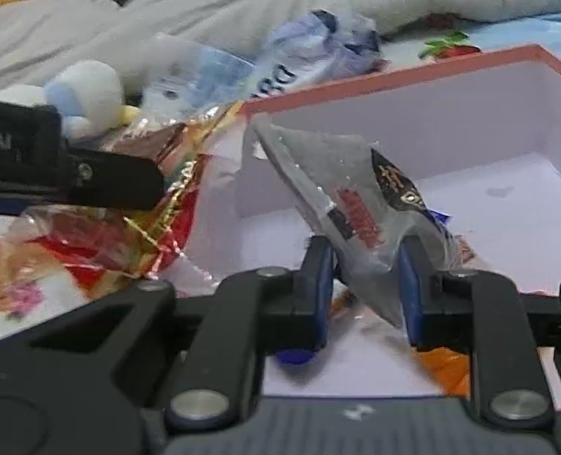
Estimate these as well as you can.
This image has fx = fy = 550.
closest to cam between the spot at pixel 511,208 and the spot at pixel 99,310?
The spot at pixel 99,310.
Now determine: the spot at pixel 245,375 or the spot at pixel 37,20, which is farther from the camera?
The spot at pixel 37,20.
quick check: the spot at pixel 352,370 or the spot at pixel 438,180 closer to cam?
The spot at pixel 352,370.
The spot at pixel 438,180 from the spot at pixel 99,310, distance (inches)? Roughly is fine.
18 inches.
